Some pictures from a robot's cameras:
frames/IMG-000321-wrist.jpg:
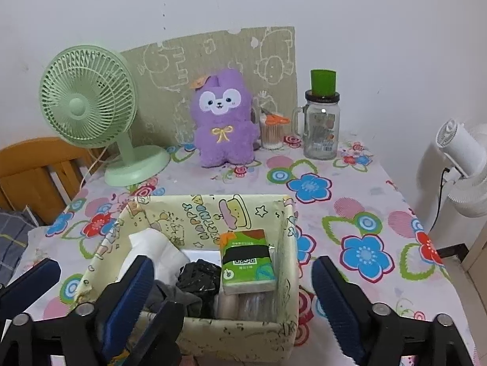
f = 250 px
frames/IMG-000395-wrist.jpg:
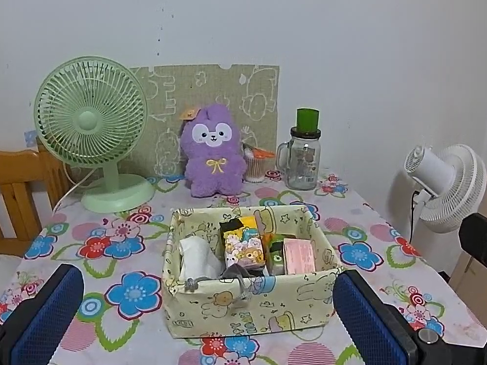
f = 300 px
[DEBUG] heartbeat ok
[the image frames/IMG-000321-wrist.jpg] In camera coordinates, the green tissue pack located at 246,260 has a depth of 23.8 centimetres.
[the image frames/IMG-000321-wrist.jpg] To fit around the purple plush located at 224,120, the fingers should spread 12.3 centimetres.
